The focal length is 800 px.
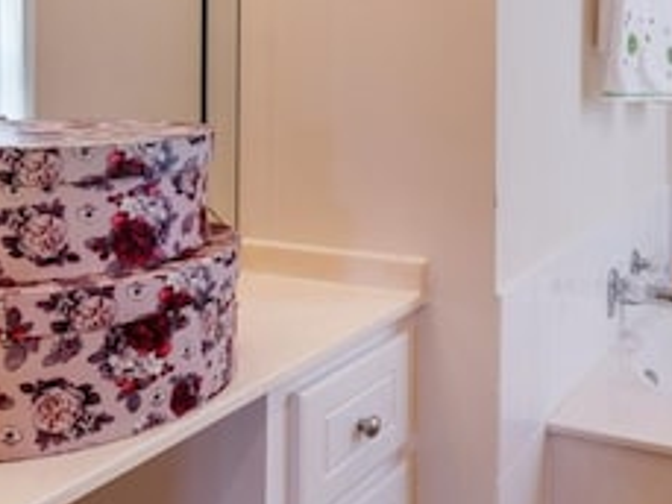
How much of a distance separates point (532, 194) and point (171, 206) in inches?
27.4

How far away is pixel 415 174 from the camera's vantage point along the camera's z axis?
132 cm

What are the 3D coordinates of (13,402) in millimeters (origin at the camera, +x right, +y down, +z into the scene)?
(-289, 133, 879)

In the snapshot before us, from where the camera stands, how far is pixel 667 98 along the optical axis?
1.79 meters

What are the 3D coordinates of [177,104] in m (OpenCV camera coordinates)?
(-0.26, -0.27, 1.47)

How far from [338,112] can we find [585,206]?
2.07ft

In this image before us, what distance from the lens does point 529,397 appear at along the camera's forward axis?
4.77 ft

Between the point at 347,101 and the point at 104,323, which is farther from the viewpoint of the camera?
the point at 347,101

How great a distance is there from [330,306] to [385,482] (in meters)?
0.29

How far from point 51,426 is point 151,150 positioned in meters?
0.28

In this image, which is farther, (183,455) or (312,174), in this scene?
(312,174)

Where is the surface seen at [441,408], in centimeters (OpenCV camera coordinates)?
(18, 25, 137)

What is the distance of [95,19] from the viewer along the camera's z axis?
1337mm

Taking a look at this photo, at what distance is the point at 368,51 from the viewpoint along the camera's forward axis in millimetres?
1332

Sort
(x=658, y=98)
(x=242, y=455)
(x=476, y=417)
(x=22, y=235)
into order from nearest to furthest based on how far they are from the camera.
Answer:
(x=22, y=235) < (x=242, y=455) < (x=476, y=417) < (x=658, y=98)

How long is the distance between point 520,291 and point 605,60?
58 centimetres

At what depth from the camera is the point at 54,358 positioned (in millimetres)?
877

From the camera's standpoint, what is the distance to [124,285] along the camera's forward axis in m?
0.89

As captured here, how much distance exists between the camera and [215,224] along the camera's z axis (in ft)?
3.61

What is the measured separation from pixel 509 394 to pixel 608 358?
0.57 metres

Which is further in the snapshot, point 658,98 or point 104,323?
point 658,98

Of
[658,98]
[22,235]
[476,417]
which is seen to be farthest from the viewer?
[658,98]

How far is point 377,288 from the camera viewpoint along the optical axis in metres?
1.38
